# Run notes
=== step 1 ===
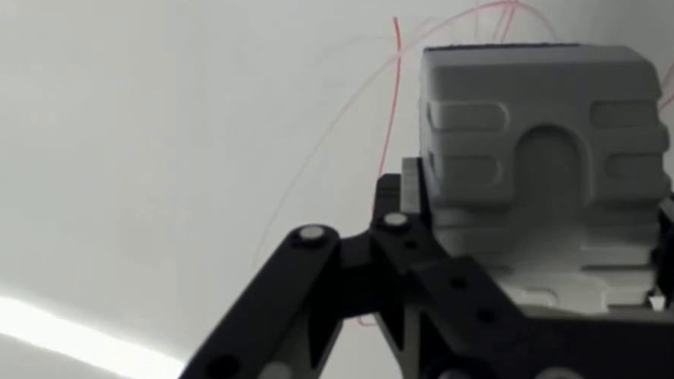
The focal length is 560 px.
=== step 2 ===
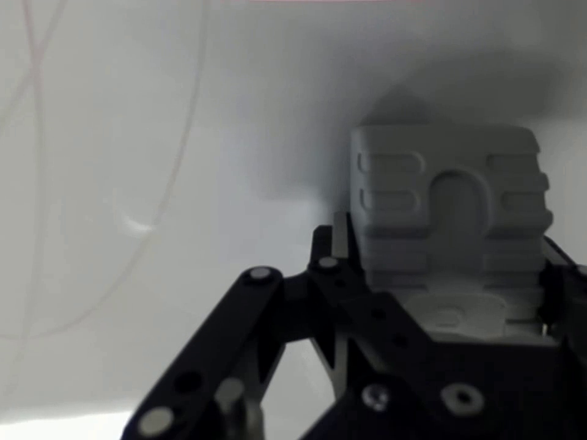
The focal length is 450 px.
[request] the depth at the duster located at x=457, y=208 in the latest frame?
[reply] 13.4cm
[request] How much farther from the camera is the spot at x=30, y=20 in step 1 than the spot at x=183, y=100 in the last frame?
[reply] 16.6cm
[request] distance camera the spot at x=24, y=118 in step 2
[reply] 15.4cm
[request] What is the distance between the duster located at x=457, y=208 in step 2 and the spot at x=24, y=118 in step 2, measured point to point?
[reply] 14.2cm
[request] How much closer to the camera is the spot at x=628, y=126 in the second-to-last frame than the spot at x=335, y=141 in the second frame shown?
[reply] 4.3cm
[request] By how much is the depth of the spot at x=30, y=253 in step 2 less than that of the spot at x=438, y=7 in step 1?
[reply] 9.9cm
